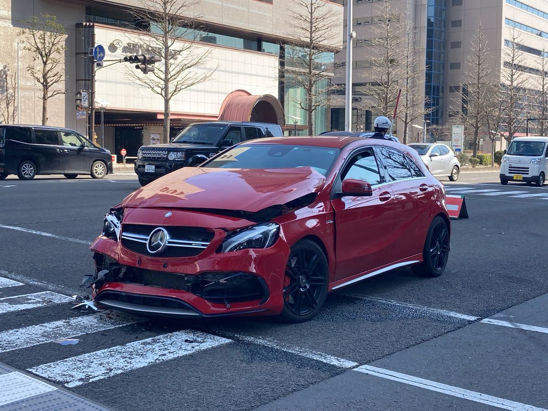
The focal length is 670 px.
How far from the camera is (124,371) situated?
4262 millimetres

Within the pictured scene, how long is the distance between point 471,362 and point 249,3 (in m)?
47.2

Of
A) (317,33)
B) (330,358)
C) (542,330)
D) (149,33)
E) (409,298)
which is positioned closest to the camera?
(330,358)

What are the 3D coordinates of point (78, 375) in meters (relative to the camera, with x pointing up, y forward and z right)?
(-1.06, 4.16, -1.22)

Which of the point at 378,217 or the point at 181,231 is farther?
the point at 378,217

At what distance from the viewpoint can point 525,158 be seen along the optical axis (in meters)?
27.7

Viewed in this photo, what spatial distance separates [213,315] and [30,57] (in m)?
37.7

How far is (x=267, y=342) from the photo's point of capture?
4.98 meters

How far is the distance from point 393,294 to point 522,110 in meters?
67.3

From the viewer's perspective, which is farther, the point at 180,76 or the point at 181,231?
the point at 180,76

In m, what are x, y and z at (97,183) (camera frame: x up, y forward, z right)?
(0.68, 20.89, -5.51)

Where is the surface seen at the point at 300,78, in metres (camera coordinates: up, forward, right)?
(9.51, 50.00, 1.96)

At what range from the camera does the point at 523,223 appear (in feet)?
45.1

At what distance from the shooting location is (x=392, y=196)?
22.5 feet

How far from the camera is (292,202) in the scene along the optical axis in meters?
5.48

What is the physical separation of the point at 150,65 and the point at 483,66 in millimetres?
45593

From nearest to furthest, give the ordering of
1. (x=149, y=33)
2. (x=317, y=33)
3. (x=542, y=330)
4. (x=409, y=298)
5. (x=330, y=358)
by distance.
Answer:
(x=330, y=358) < (x=542, y=330) < (x=409, y=298) < (x=149, y=33) < (x=317, y=33)

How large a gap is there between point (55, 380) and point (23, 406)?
0.42 meters

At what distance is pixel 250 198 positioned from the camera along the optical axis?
17.6ft

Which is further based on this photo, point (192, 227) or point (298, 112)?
point (298, 112)

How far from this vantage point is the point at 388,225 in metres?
6.73

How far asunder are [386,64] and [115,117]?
20.2 metres

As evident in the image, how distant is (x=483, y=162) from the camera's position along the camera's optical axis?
5412cm
